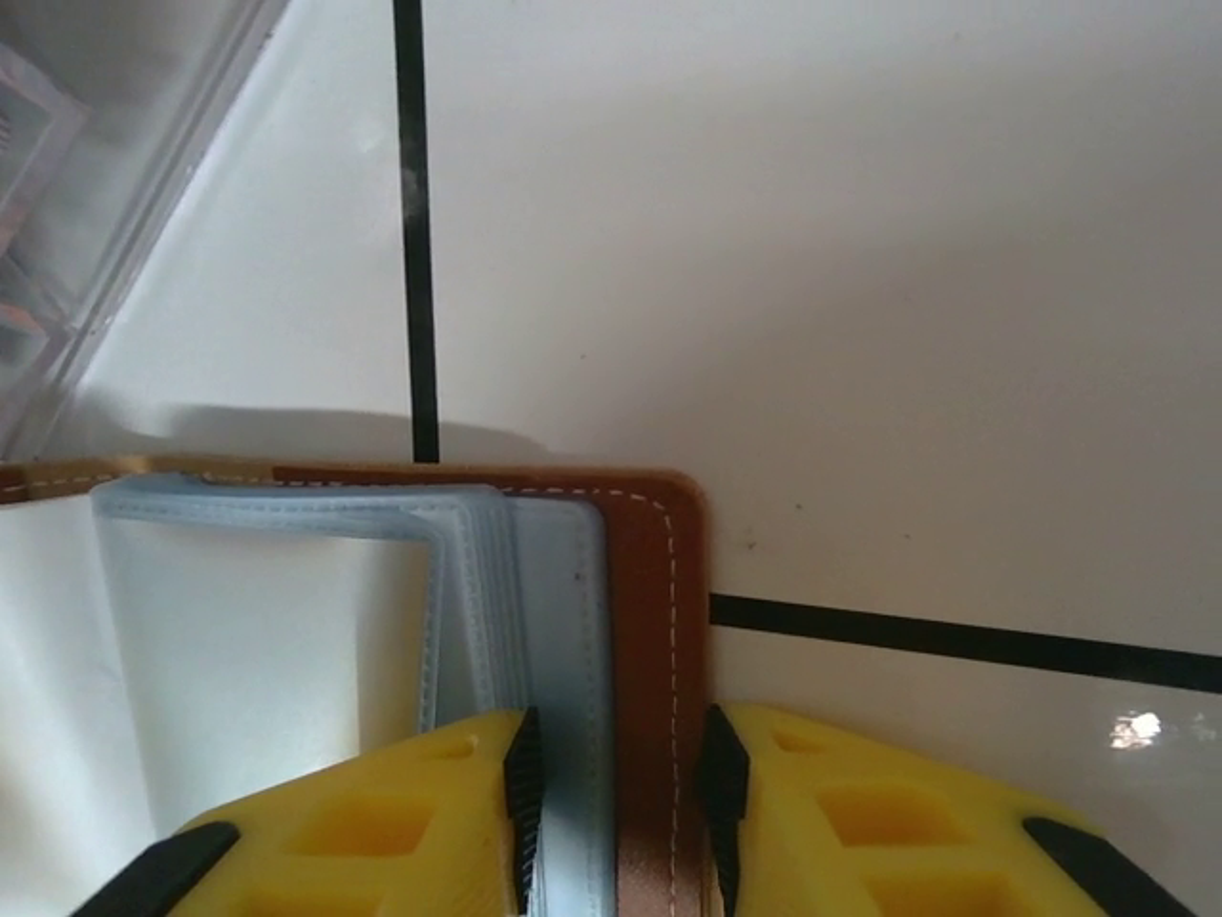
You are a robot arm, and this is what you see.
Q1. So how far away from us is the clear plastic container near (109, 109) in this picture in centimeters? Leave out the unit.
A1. 9.8

